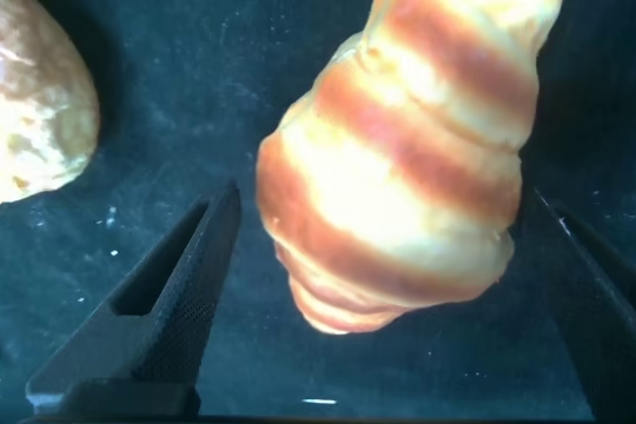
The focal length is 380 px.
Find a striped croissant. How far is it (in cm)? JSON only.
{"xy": [401, 165], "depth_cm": 8.9}
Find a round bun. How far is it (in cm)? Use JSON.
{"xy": [24, 106], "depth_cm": 9.9}
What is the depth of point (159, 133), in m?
0.133
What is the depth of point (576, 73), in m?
0.115
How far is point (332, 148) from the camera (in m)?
0.093
